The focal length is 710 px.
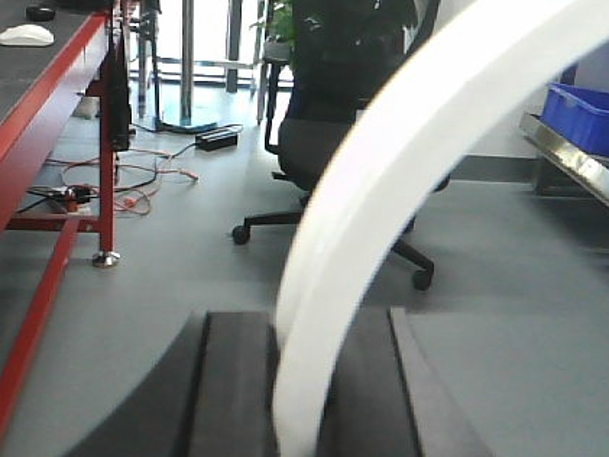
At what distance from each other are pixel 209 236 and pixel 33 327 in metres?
0.756

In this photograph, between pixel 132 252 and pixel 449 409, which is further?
pixel 132 252

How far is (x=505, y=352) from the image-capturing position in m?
1.934

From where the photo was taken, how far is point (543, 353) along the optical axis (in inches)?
76.84

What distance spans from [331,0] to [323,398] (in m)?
2.186

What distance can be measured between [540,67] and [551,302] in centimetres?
222.0

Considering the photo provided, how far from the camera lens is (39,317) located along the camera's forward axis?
5.420 ft

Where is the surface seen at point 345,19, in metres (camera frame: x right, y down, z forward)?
(0.127, -0.650, 2.166)

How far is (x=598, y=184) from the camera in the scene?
7.359 feet

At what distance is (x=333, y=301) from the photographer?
82 mm

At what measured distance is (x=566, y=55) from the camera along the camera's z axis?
75 millimetres

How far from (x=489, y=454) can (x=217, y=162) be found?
9.058 feet

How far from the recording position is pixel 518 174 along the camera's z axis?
2.913m

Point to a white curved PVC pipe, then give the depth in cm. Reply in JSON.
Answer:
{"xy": [418, 127], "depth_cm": 7.5}

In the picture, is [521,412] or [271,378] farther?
[521,412]

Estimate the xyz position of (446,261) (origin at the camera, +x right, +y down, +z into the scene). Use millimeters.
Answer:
(455, 102, 2326)

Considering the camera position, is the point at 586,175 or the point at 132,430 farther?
the point at 586,175

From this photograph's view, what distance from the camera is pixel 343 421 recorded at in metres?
0.083
